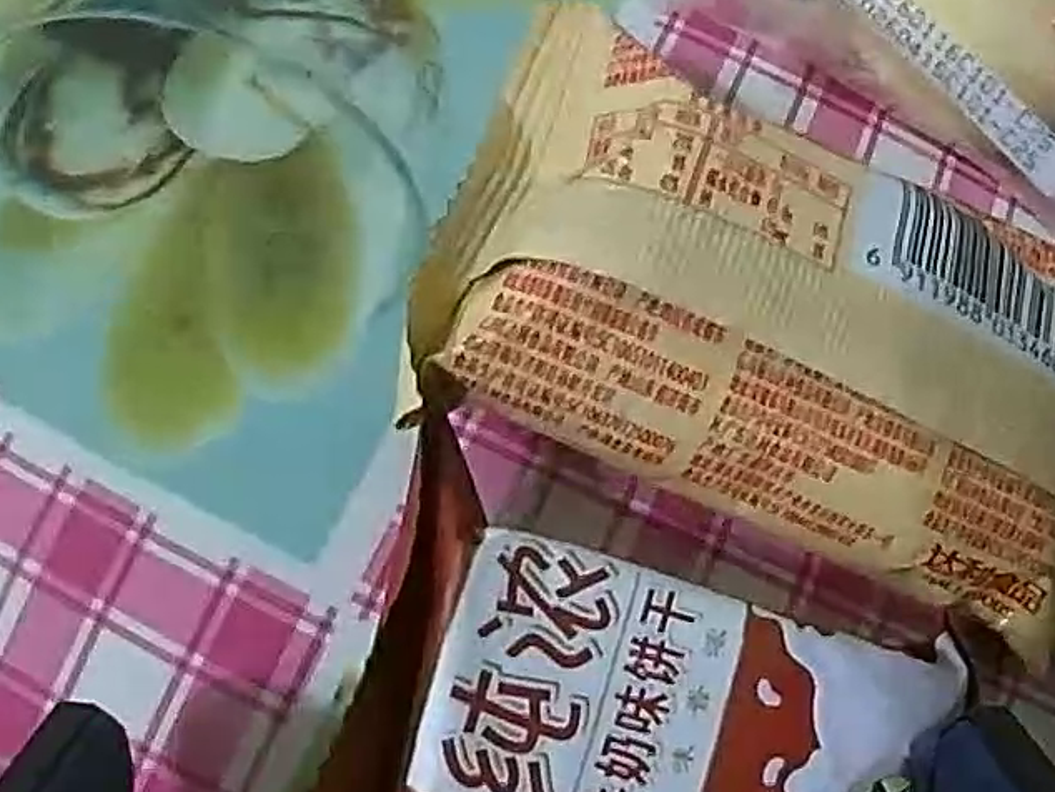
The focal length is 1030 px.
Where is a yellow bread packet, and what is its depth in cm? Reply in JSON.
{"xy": [774, 328], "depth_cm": 11.4}
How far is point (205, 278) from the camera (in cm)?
14.2
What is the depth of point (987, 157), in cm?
13.2
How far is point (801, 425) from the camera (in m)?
0.117
